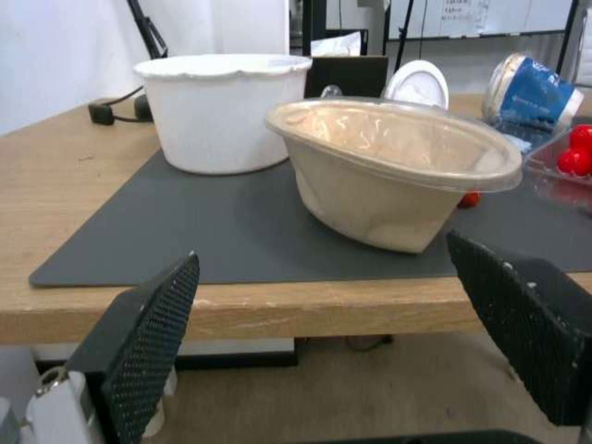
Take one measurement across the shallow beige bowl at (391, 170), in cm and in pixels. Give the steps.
True size ≈ 13.2 cm
Edge pixels: (381, 248), (400, 104)
Size in the image = √((400 - 381)² + (248 - 104)²) = 145 px
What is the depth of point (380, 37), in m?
2.476
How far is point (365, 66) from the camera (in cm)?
66.4
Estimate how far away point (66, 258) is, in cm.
24.1
